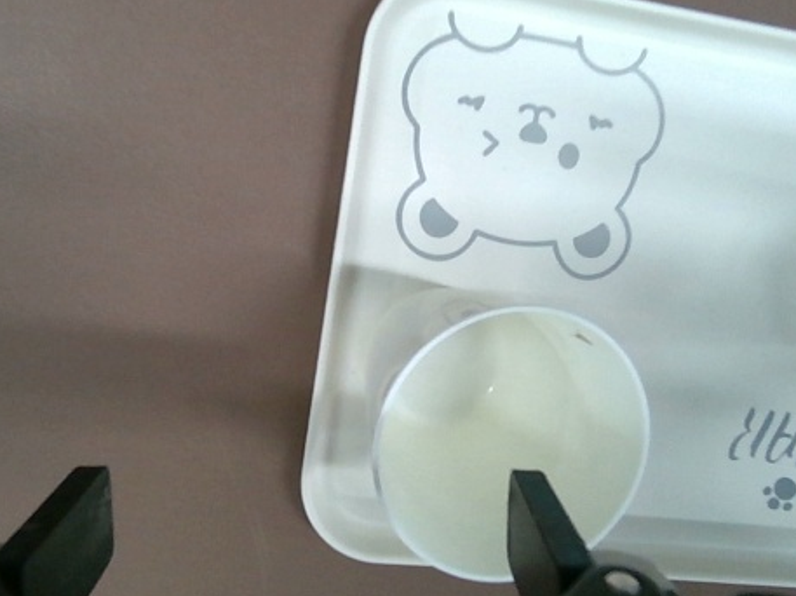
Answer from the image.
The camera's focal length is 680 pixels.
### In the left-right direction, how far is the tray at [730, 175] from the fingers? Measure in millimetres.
159 right

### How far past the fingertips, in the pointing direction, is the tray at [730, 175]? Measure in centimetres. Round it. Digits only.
11

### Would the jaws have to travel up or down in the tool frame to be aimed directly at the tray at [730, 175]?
up

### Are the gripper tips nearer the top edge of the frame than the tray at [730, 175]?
no

